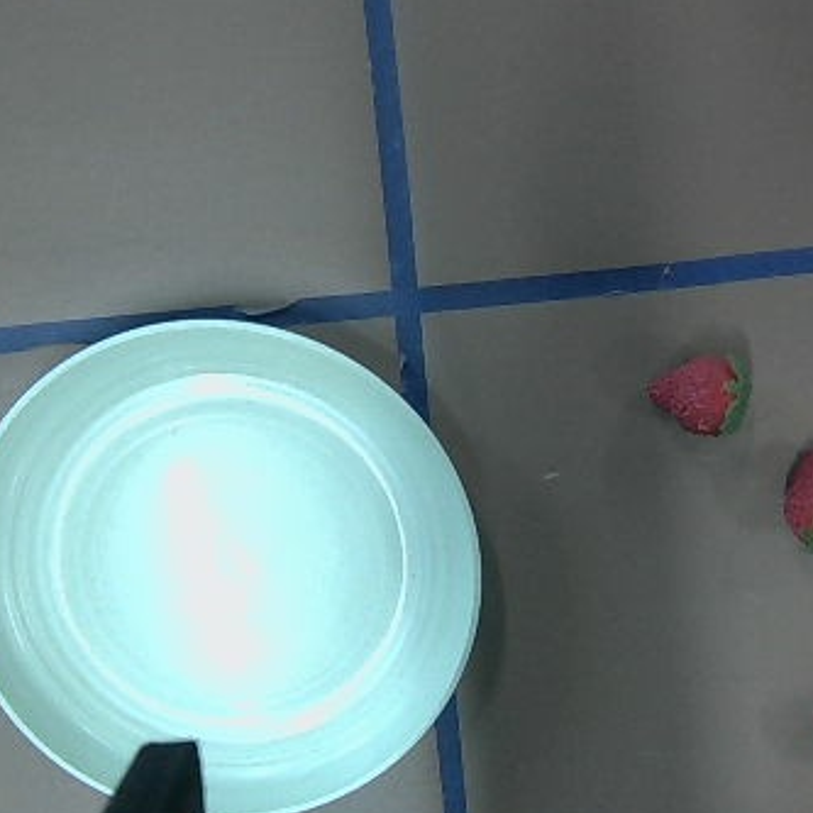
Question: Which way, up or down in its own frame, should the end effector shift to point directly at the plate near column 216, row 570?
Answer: down

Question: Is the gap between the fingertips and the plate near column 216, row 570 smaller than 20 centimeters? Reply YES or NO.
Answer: NO

